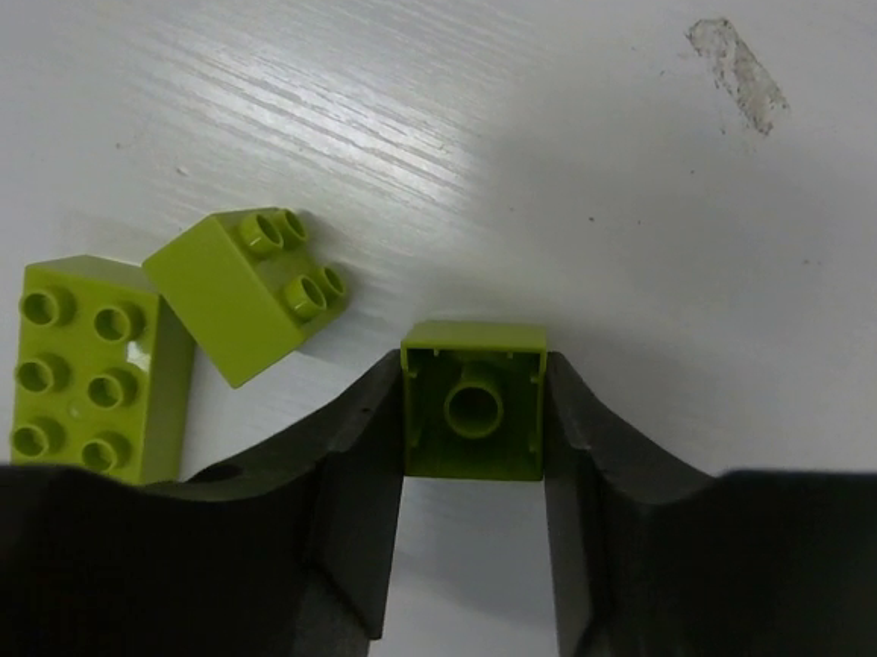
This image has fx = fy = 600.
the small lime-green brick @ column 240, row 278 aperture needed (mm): 34
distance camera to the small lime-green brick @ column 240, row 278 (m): 0.12
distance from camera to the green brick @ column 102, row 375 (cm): 13
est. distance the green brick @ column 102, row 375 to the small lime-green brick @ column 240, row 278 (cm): 5
